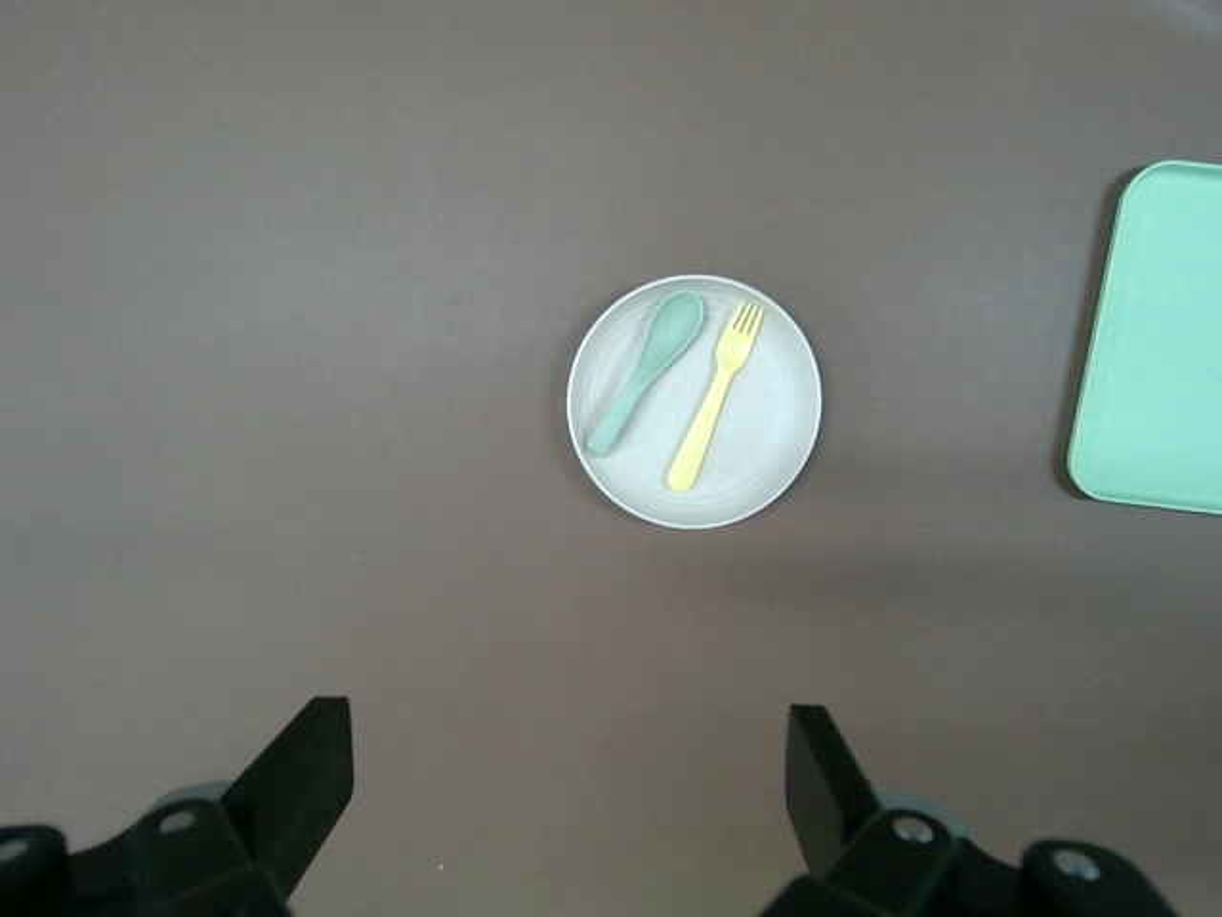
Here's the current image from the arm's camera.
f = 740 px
Q1. From the camera, how far is the plate?
(A) 112.3 cm
(B) 31.2 cm
(C) 16.5 cm
(D) 59.2 cm
A1. (D)

Q2. width of the plate?
(A) 13.3 cm
(B) 8.8 cm
(C) 5.8 cm
(D) 20.1 cm
A2. (D)

